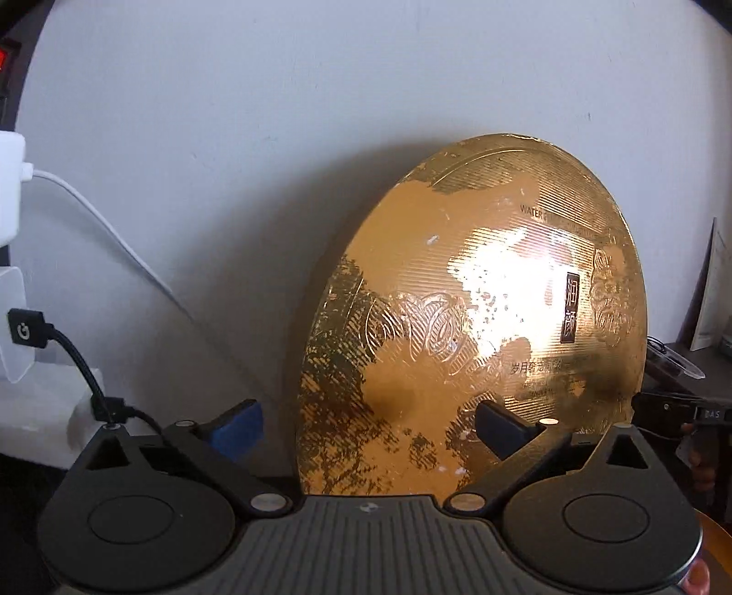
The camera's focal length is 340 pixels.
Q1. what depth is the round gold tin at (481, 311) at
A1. 173 millimetres.

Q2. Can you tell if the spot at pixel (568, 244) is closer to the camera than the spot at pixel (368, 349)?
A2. No.

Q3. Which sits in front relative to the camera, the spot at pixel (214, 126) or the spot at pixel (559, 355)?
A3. The spot at pixel (214, 126).

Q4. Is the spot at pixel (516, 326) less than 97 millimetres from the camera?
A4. No.

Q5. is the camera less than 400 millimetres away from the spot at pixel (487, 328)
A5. Yes.

